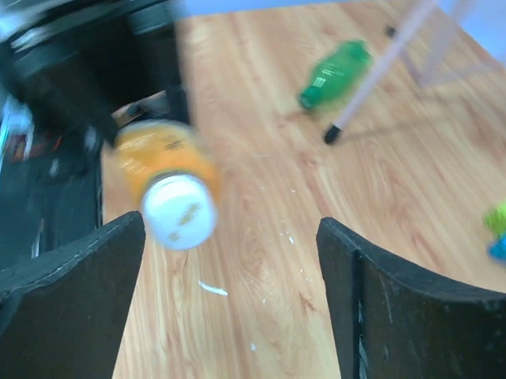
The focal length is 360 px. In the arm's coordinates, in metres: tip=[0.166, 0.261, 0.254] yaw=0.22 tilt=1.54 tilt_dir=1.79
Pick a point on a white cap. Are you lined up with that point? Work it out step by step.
White cap: pixel (180, 215)
Spot straight below the gripper: (225, 353)
Gap right in the picture ≈ -0.021 m
Gap up in the picture ≈ 0.006 m
Picture right, in the arm's axes = (cos(yaw), sin(yaw)) = (cos(0.22), sin(0.22)) = (0.976, 0.218)
Picture up, in the arm's axes = (-sin(yaw), cos(yaw)) = (-0.218, 0.976)
Move = gap right × picture right + gap up × picture up = -0.021 × (0.976, 0.218) + 0.006 × (-0.218, 0.976) = (-0.022, 0.001) m
New position = tip + move = (0.166, 0.261) + (-0.022, 0.001) = (0.144, 0.262) m
Length of the move = √((-0.022)² + 0.001²) = 0.022 m
Lined up (within 0.02 m)? 0.022 ≥ 0.02, so no
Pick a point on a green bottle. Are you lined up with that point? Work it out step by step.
Green bottle: pixel (339, 70)
Spot straight below the gripper: (225, 353)
Gap right in the picture ≈ 0.156 m
Gap up in the picture ≈ 0.373 m
Picture right, in the arm's axes = (cos(yaw), sin(yaw)) = (cos(0.22), sin(0.22)) = (0.976, 0.218)
Picture up, in the arm's axes = (-sin(yaw), cos(yaw)) = (-0.218, 0.976)
Move = gap right × picture right + gap up × picture up = 0.156 × (0.976, 0.218) + 0.373 × (-0.218, 0.976) = (0.071, 0.398) m
New position = tip + move = (0.166, 0.261) + (0.071, 0.398) = (0.237, 0.659) m
Length of the move = √(0.071² + 0.398²) = 0.404 m
Lined up (within 0.02 m)? 0.404 ≥ 0.02, so no
